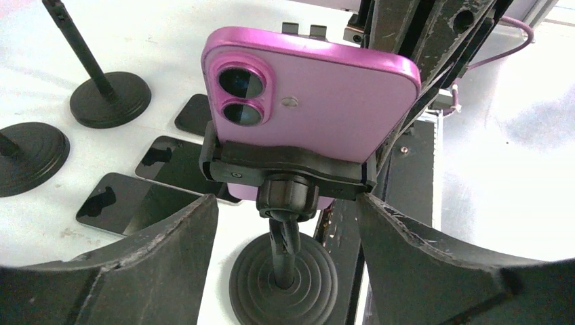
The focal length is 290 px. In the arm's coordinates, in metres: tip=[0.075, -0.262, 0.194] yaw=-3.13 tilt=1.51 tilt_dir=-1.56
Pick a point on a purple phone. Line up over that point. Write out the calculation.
Purple phone: pixel (316, 95)
Where the gripper would land: (284, 197)
Gap right in the image ≈ 0.008 m
Gap up in the image ≈ 0.002 m
Image right, in the arm's axes = (cos(yaw), sin(yaw)) = (cos(-3.13), sin(-3.13)) = (-1.000, -0.012)
Image up, in the arm's axes = (-sin(yaw), cos(yaw)) = (0.012, -1.000)
Move = gap right · image right + gap up · image up = 0.008 · (-1.000, -0.012) + 0.002 · (0.012, -1.000) = (-0.008, -0.002) m
Goal = tip + move = (0.075, -0.262) + (-0.008, -0.002) = (0.067, -0.264) m
Distance to move = √((-0.008)² + (-0.002)²) = 0.008 m
Lined up already (within 0.02 m)? 0.008 < 0.02, so yes
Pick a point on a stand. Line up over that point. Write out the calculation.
Stand: pixel (34, 145)
Where the gripper would land: (284, 197)
Gap right in the image ≈ -0.326 m
Gap up in the image ≈ 0.169 m
Image right, in the arm's axes = (cos(yaw), sin(yaw)) = (cos(-3.13), sin(-3.13)) = (-1.000, -0.012)
Image up, in the arm's axes = (-sin(yaw), cos(yaw)) = (0.012, -1.000)
Move = gap right · image right + gap up · image up = -0.326 · (-1.000, -0.012) + 0.169 · (0.012, -1.000) = (0.328, -0.165) m
Goal = tip + move = (0.075, -0.262) + (0.328, -0.165) = (0.403, -0.427) m
Distance to move = √(0.328² + (-0.165)²) = 0.367 m
Lined up already (within 0.02 m)? 0.367 ≥ 0.02, so no
